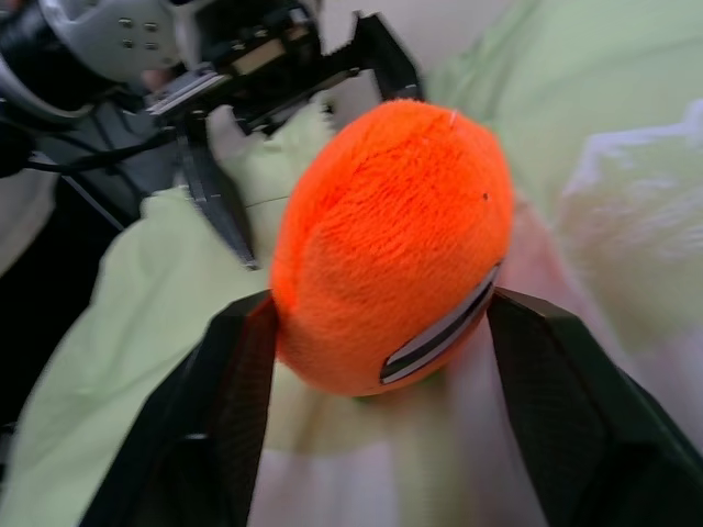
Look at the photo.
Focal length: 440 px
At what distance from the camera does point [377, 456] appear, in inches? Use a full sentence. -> Point [377, 456] is at a depth of 4.2 in.
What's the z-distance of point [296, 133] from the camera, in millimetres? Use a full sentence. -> Point [296, 133] appears at a camera distance of 174 mm.
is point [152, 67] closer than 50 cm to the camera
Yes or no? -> yes
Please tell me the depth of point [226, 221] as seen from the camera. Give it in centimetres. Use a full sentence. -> The range from the camera to point [226, 221] is 15.7 cm.
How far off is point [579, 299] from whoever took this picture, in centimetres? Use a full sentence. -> Seen from the camera, point [579, 299] lies at a depth of 11.0 cm.
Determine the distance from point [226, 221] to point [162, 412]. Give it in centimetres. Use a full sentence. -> Going straight from point [226, 221] to point [162, 412] covers 10.2 cm.
